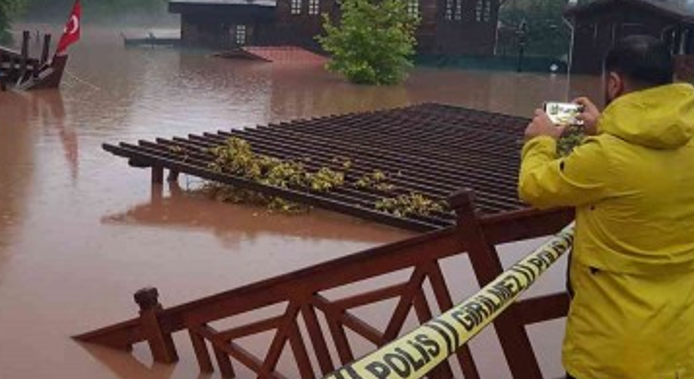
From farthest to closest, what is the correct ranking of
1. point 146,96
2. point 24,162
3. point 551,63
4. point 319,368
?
1. point 551,63
2. point 146,96
3. point 24,162
4. point 319,368

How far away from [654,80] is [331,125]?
41.1ft

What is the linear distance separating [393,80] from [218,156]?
751 inches

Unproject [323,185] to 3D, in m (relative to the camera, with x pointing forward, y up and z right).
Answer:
(10.73, 0.04, -0.26)

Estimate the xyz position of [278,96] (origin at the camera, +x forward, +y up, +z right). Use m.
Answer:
(26.03, 2.53, -1.85)

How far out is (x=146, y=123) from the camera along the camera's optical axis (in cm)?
1871

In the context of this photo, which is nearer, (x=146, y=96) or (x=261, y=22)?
(x=146, y=96)

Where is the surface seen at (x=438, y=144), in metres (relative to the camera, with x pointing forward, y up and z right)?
(14.38, 0.66, 1.33)

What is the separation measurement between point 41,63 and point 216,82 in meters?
7.12

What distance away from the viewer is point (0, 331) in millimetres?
6540

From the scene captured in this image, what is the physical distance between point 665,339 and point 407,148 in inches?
422

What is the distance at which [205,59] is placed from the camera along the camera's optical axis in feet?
129

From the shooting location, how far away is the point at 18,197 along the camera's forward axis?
11.0 metres

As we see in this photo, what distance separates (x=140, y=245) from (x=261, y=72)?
80.6 feet

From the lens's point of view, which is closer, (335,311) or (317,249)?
(335,311)

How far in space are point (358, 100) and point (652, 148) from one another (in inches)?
910

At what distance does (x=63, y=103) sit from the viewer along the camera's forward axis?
68.0 feet

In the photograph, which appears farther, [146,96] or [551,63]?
[551,63]

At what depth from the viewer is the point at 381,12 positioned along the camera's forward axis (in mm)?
30196

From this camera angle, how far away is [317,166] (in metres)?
11.8

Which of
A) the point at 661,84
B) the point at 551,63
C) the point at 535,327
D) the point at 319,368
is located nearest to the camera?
the point at 661,84

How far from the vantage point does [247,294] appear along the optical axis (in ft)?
17.0

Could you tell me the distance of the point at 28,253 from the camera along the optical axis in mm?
8639
